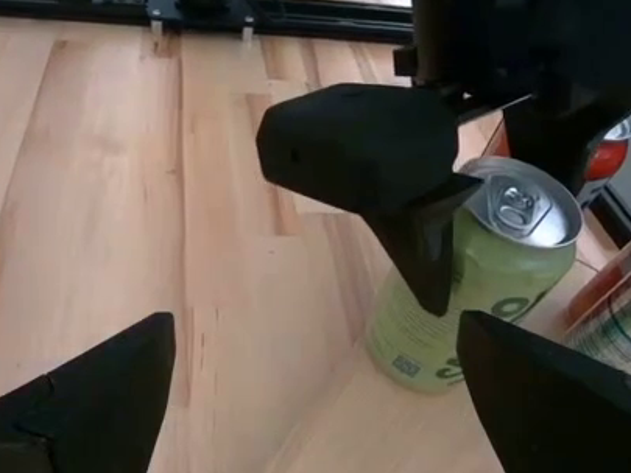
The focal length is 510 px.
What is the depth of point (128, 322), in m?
0.336
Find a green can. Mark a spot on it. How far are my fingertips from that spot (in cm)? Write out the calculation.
Where the fingertips would meet: at (324, 329), depth ≈ 10.9 cm
Green can: at (519, 221), depth ≈ 20.5 cm
Ahead = object depth − fingertip depth = 20.5 − 10.9 = 9.6 cm
Right of the fingertips ≈ 8.9 cm
Down from the fingertips ≈ -2.8 cm
Distance = √(ahead² + right² + down²) = √(9.6² + 8.9² + (-2.8)²) = 13.4 cm
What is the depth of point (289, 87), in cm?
55.8
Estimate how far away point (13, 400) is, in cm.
6.7
